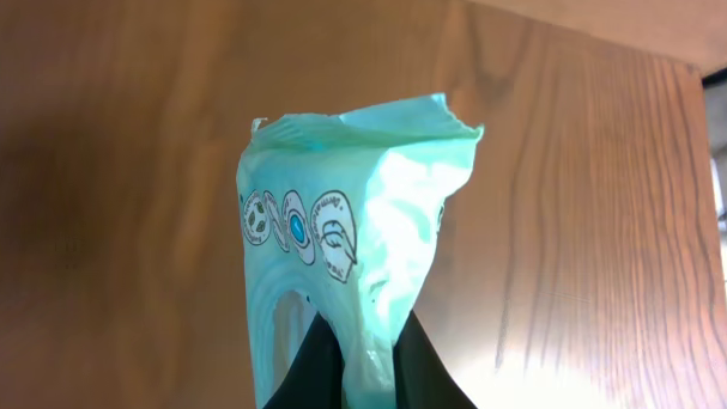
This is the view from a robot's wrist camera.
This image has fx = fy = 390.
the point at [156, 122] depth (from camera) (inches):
10.7
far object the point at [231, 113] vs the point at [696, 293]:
point at [696, 293]
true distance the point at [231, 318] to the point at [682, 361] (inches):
14.4
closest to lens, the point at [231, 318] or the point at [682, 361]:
point at [231, 318]
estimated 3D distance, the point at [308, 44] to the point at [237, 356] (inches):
9.5
